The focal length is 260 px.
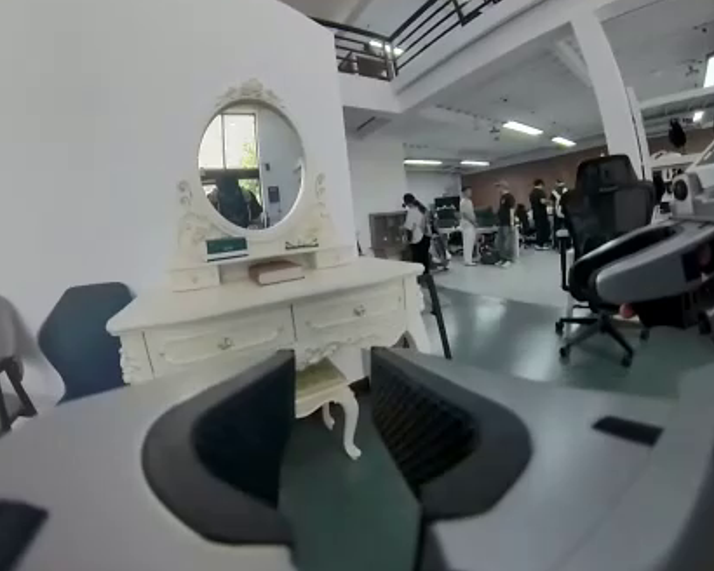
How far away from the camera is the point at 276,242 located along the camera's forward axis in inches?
40.60

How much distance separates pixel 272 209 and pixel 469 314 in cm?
208.9

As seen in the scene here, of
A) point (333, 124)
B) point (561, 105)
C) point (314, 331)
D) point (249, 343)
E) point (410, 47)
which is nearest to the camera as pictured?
point (249, 343)

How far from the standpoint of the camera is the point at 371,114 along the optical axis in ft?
9.490

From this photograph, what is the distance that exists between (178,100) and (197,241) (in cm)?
58.0

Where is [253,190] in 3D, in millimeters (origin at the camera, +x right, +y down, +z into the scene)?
(-419, -374, 955)

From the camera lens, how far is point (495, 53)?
1.672 m

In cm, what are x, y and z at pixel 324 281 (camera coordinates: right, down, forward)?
(-10.3, -1.3, 84.3)

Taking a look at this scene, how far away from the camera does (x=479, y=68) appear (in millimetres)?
1903

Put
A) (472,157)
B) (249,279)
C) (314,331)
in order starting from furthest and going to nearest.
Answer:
(472,157), (249,279), (314,331)

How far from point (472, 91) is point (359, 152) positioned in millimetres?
1990

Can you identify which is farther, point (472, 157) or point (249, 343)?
point (472, 157)

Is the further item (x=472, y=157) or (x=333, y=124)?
(x=472, y=157)

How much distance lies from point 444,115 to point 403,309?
3.770 metres

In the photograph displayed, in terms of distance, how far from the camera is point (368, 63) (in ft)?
8.964

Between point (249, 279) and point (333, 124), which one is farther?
point (333, 124)

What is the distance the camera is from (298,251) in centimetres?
98.8

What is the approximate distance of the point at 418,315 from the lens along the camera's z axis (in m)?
0.972

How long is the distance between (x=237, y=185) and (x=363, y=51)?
320.4 cm

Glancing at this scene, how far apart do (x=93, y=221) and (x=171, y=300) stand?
47.7cm

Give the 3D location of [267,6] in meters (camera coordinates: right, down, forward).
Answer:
(-0.420, -1.333, 0.771)

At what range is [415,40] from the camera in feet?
8.437

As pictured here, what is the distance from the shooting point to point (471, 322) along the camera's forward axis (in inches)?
88.53
